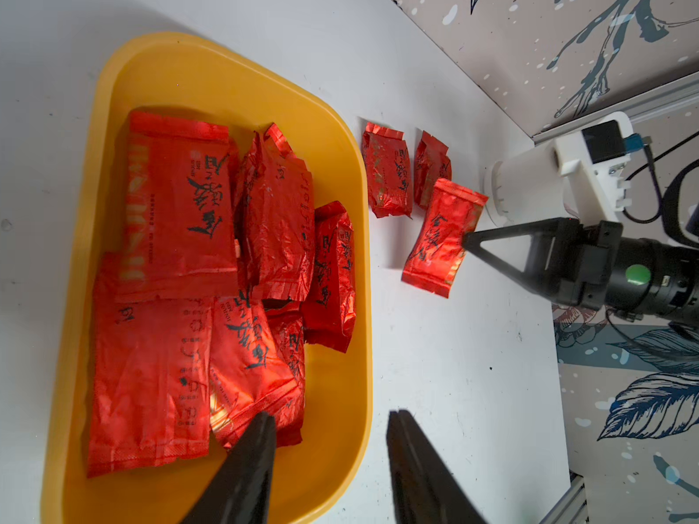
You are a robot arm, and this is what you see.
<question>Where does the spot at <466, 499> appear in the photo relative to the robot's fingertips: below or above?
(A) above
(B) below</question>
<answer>(B)</answer>
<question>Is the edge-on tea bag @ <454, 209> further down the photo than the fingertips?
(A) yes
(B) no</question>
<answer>(B)</answer>
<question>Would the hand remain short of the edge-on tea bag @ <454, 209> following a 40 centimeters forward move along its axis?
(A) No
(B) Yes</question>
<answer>(A)</answer>
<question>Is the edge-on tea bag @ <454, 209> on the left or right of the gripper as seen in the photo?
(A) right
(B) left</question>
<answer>(A)</answer>
